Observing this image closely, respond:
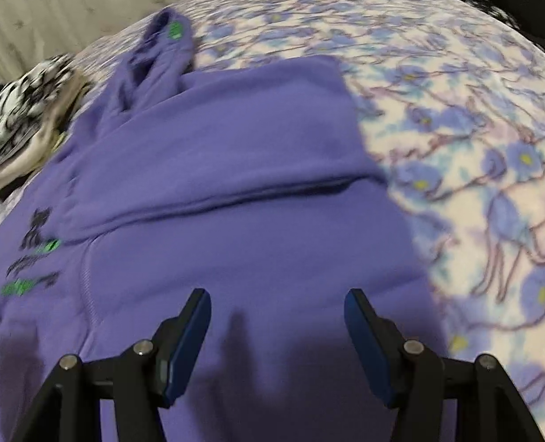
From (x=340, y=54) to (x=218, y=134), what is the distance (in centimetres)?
21.1

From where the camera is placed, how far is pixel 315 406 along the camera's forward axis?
11.6 cm

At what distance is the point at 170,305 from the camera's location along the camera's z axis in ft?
0.539

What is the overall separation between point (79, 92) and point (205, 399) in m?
0.671

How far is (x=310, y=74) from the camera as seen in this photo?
9.96 inches

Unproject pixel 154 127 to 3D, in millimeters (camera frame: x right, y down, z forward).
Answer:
(-126, -99, 257)

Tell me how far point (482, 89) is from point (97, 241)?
43.4 cm

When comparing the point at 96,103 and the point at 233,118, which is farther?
the point at 96,103

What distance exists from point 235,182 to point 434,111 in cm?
20.4

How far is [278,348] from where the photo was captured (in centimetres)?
13.8

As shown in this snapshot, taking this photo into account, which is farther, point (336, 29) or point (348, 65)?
point (336, 29)

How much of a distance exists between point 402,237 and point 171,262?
0.497 feet

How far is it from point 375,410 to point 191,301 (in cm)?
10.7

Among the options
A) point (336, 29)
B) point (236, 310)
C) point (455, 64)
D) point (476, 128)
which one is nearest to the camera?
point (236, 310)

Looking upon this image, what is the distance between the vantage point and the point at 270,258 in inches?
6.46

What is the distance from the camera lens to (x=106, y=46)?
710mm

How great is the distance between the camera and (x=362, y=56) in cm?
29.3

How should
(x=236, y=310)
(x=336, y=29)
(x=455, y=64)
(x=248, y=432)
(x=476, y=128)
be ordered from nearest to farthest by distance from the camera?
1. (x=248, y=432)
2. (x=236, y=310)
3. (x=476, y=128)
4. (x=455, y=64)
5. (x=336, y=29)

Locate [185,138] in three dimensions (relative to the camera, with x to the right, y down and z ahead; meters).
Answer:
(-0.082, -0.078, 0.239)

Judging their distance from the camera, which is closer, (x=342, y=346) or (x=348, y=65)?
(x=342, y=346)

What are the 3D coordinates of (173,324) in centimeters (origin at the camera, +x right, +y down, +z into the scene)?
(-3.6, 3.8, 9.0)

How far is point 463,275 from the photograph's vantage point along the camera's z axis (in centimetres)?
14.1

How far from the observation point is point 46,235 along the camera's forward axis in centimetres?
24.5
